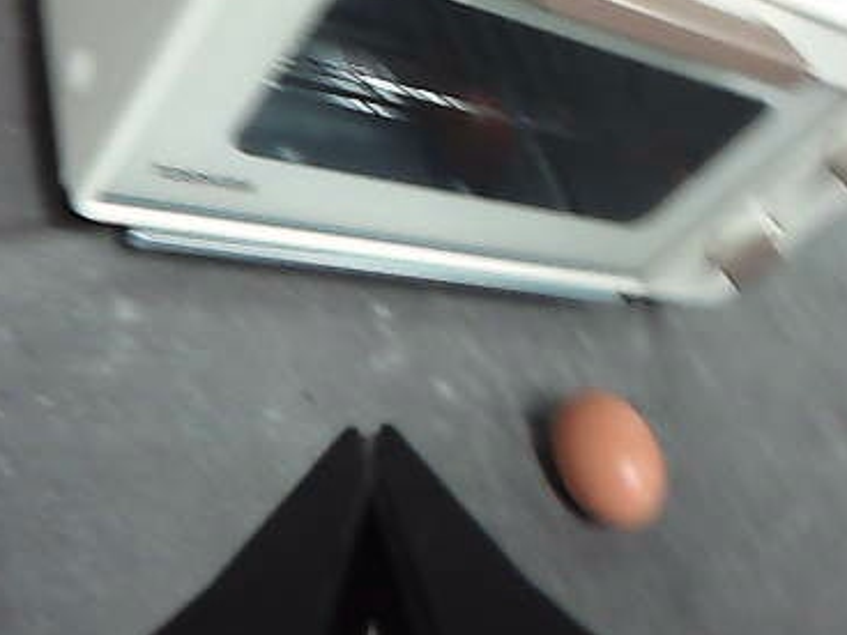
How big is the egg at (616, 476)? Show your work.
True size ≈ 6.0 cm
Edges: (577, 396), (641, 526)
Size in pixels = √((641 − 577)² + (526 − 396)²) = 145 px
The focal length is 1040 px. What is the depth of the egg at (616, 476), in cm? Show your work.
Depth = focal length × true size / size in pixels = 1040 × 6.0 / 145 = 43.0 cm
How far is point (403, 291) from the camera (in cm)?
49.1
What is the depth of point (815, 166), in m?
0.490
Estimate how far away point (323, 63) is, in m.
0.352
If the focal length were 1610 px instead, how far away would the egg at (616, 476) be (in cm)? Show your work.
Depth = focal length × true size / size in pixels = 1610 × 6.0 / 145 = 66.6 cm
